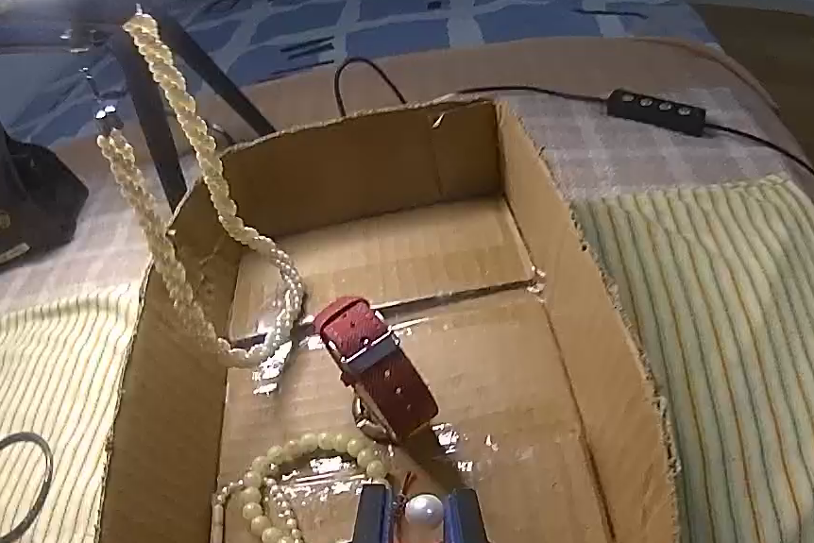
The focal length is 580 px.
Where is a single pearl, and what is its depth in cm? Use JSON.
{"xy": [425, 511], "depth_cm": 20.7}
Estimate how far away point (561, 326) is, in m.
0.242
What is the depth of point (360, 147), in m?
0.300
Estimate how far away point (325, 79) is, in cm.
47.9
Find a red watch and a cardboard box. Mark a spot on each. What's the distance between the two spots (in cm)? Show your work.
Red watch: pixel (376, 364), depth: about 19.6 cm
Cardboard box: pixel (602, 298), depth: about 19.2 cm
Gap in the image plane: about 8.1 cm
Depth gap = 19.6 - 19.2 = 0.4 cm
Distance = sqrt(gap in the image plane^2 + depth gap^2) = sqrt(8.1^2 + 0.4^2) = 8.1 cm
